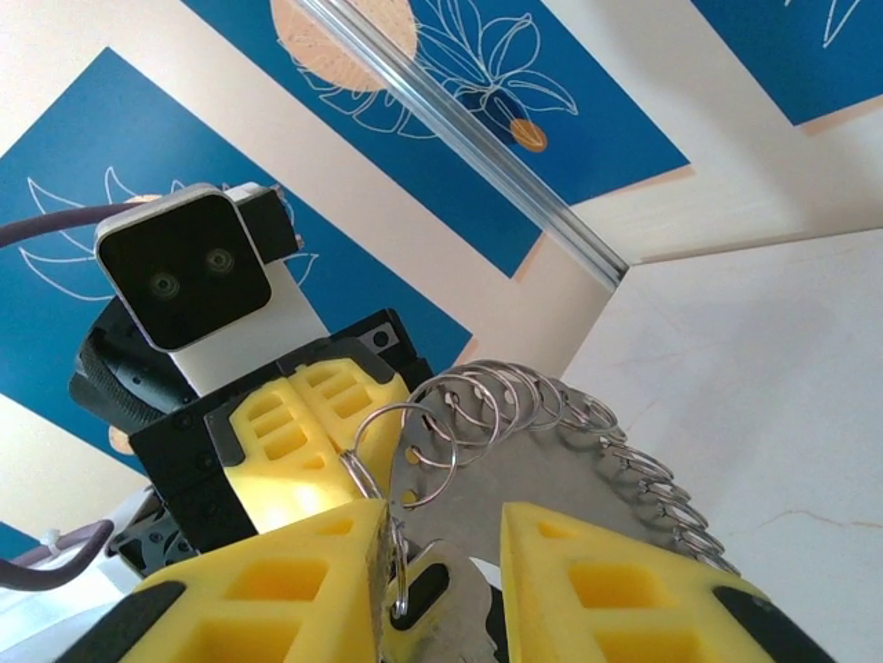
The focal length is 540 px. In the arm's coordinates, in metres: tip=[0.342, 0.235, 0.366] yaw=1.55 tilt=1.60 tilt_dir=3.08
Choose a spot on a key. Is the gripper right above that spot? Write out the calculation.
Key: pixel (418, 591)
Where the gripper would land: below the picture
Error right in the picture ≈ -0.018 m
Error up in the picture ≈ 0.003 m
Picture right, in the arm's axes = (cos(yaw), sin(yaw)) = (cos(1.55), sin(1.55)) = (0.021, 1.000)
Picture up, in the arm's axes = (-sin(yaw), cos(yaw)) = (-1.000, 0.021)
Move = error right × picture right + error up × picture up = -0.018 × (0.021, 1.000) + 0.003 × (-1.000, 0.021) = (-0.003, -0.018) m
Goal = tip + move = (0.342, 0.235) + (-0.003, -0.018) = (0.339, 0.217) m
Length of the move = √((-0.003)² + (-0.018)²) = 0.018 m
Lined up (within 0.02 m)? 0.018 < 0.02, so yes
